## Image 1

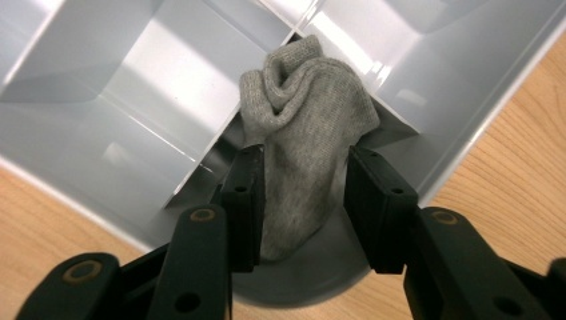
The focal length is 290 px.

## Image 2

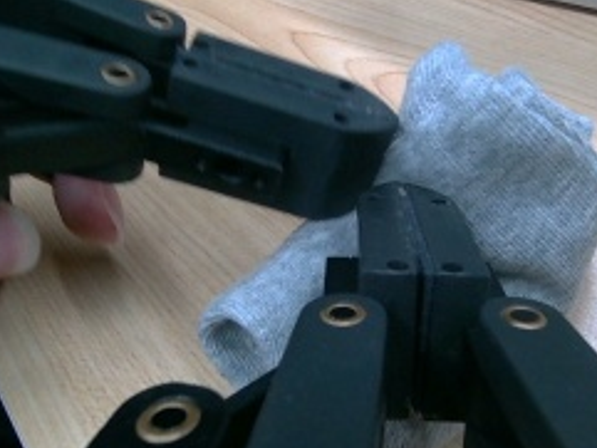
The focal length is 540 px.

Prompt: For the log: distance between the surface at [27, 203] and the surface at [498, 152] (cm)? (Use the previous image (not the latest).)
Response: 26.7 cm

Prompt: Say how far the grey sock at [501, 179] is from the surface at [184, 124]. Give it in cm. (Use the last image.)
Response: 5.5 cm

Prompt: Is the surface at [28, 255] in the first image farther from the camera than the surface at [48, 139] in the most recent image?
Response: Yes

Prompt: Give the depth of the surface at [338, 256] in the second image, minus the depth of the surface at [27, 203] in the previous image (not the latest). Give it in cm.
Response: -6.5 cm

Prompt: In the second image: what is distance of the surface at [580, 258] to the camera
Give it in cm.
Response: 8.5 cm

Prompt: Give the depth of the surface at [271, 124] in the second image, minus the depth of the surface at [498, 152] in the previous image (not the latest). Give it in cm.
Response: -8.3 cm

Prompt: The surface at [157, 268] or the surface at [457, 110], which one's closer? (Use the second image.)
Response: The surface at [457, 110]

